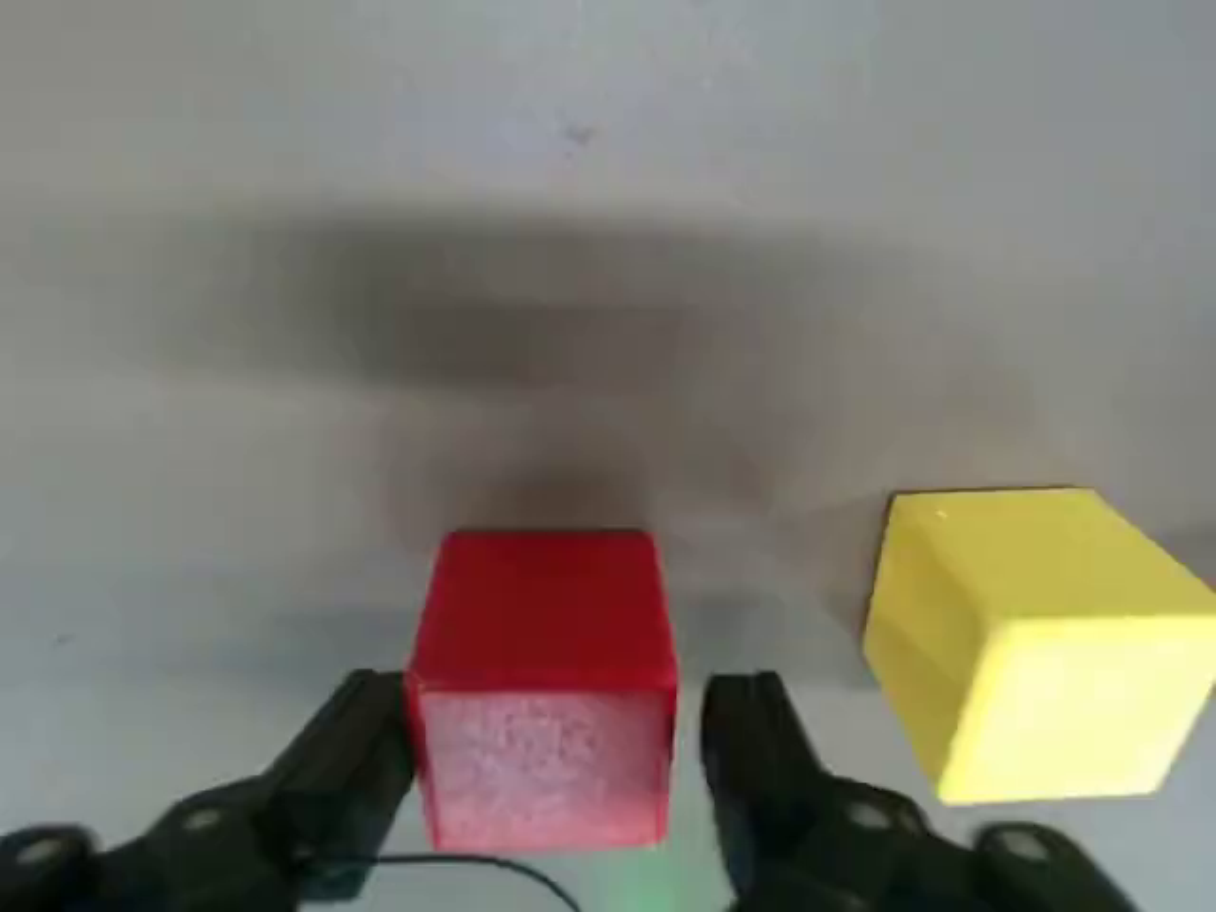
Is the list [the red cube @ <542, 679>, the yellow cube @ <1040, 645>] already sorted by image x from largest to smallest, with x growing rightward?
No.
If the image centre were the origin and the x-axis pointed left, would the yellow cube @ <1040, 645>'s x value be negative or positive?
Negative.
